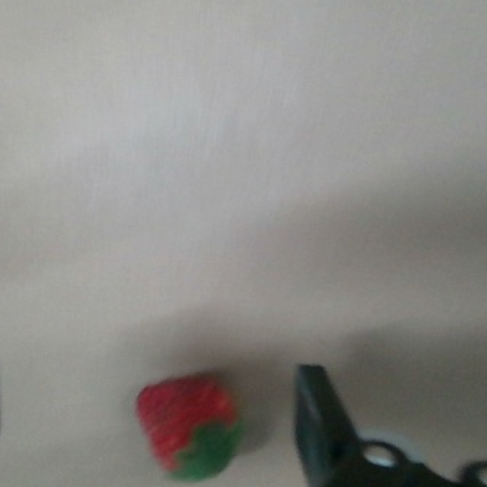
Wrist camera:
Give your best guess for how wide the strawberry is. In meters, please. Number only.
Answer:
0.03
For this image, determine the depth of the strawberry. In meters, please. Number only.
Answer:
0.20
